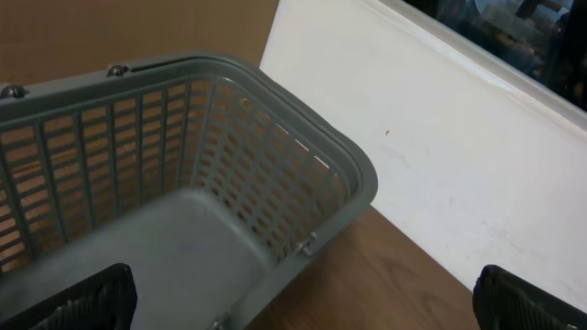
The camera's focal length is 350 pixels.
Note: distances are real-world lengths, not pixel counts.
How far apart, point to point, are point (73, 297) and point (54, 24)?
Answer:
49.7 centimetres.
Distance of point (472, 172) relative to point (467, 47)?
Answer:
21.8 centimetres.
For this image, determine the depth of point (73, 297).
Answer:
7.4 centimetres.
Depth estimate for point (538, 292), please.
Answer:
7.5 centimetres.
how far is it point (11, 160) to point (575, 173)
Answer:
73.8 centimetres.
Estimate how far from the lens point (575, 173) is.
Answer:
52.0 centimetres.
